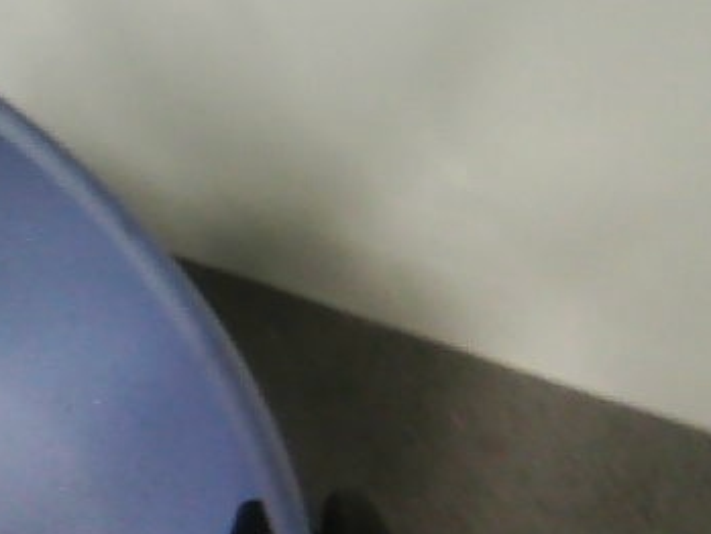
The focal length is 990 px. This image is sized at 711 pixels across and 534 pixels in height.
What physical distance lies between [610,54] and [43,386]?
22.4 cm

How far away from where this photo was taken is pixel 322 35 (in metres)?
0.338

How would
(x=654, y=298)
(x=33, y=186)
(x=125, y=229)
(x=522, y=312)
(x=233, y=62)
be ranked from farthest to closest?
(x=522, y=312) → (x=654, y=298) → (x=233, y=62) → (x=33, y=186) → (x=125, y=229)

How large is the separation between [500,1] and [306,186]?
120 mm

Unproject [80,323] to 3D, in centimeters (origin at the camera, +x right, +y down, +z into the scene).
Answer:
(-3.8, 0.8, 13.7)

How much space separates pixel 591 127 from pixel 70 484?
0.780ft

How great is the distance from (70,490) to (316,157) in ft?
0.830

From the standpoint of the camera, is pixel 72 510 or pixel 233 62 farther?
pixel 233 62

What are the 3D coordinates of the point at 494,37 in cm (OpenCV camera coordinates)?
(4.3, -7.2, 31.9)

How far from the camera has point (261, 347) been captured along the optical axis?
44.1 centimetres

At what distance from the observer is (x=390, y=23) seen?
1.072ft

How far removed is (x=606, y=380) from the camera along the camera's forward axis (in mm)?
432

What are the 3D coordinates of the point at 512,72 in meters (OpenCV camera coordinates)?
(0.050, -0.063, 0.327)

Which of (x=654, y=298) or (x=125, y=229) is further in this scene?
(x=654, y=298)

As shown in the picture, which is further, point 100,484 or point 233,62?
point 233,62

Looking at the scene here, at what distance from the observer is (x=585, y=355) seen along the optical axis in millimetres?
427

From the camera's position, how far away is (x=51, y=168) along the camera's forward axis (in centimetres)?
10.5

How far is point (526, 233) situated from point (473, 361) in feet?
0.264

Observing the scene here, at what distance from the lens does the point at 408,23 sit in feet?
1.065

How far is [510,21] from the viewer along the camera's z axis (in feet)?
1.028

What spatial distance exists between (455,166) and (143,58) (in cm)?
12.3

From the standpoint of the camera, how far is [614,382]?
1.416 feet

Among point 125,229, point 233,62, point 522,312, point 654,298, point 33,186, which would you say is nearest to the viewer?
point 125,229
